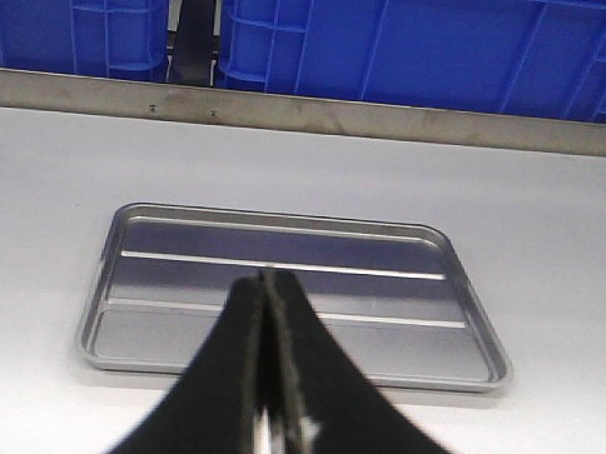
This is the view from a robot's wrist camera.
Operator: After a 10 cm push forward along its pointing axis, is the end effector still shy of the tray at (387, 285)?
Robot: yes
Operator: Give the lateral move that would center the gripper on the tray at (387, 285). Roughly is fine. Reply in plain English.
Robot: The off-center distance of the tray at (387, 285) from the gripper centerline is 8 cm right.
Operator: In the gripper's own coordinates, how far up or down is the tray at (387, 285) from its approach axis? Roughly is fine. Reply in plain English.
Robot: In the gripper's own frame, the vertical correction needed to align with the tray at (387, 285) is 15 cm down.
